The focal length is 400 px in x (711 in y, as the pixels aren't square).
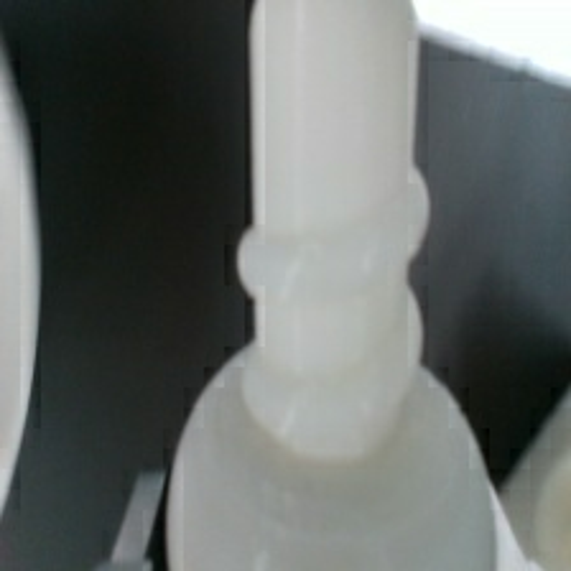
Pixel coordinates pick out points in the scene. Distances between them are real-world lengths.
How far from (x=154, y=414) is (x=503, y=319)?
138 mm

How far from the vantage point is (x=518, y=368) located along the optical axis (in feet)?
0.523

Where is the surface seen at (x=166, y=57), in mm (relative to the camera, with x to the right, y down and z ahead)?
(-40, -41, 133)

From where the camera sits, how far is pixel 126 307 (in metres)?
0.151

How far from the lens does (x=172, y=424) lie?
0.533 ft

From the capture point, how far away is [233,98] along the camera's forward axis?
0.446 feet

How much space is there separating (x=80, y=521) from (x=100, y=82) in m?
0.105

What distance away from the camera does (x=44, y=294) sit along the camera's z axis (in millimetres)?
149

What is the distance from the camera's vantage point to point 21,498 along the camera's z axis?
0.554 feet

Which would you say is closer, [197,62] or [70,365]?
[197,62]

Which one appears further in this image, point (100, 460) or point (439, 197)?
point (100, 460)

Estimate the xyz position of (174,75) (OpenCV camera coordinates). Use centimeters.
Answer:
(-3.8, -3.8, 13.4)

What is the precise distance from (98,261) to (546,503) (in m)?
0.167

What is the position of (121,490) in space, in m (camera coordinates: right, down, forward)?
(-0.070, 0.049, 0.169)

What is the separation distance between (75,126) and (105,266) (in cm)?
2.9

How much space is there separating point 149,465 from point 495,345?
0.464 feet

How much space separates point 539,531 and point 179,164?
143mm

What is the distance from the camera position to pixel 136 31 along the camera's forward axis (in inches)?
5.16

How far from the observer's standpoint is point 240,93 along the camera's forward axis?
136 millimetres

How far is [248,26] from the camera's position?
131mm

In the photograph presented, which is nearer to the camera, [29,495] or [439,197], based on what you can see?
[439,197]
